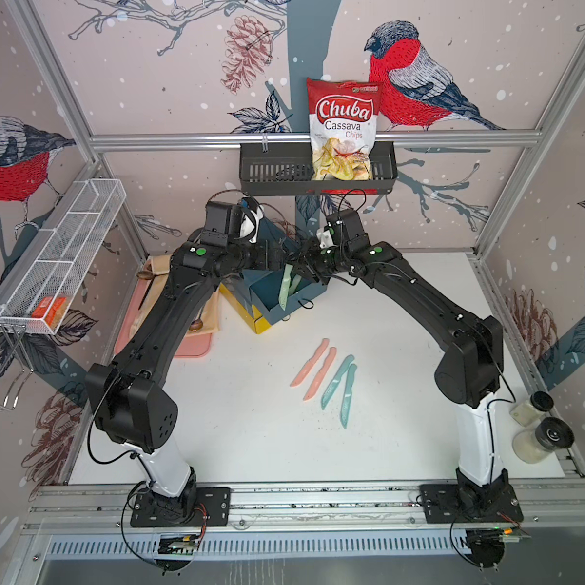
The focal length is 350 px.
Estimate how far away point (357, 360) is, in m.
0.970
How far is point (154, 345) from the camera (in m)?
0.478
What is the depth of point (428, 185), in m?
1.115
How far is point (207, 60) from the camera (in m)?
0.823
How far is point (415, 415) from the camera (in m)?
0.860
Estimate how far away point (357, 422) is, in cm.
86.7
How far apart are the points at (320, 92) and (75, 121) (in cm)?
61.0
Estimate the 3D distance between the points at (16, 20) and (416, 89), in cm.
89.1
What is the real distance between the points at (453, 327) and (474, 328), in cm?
3.7
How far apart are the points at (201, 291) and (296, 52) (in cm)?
63.7
